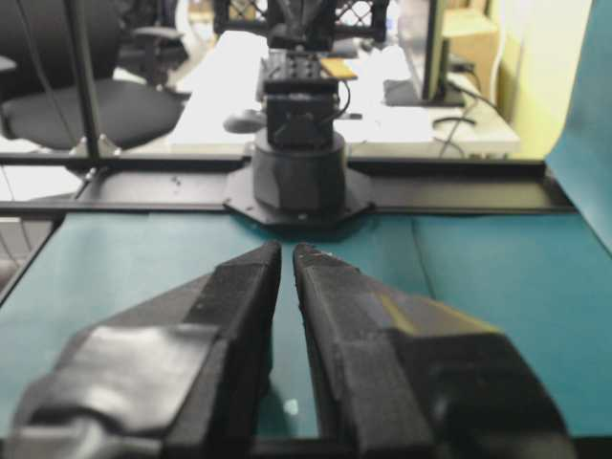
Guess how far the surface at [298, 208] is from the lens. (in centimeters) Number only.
79.7
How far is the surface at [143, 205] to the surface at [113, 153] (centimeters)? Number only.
21.6
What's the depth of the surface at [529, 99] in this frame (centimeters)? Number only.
200.5
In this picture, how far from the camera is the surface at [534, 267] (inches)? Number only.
28.7
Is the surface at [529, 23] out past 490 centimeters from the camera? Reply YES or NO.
NO
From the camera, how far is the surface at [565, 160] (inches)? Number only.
36.0
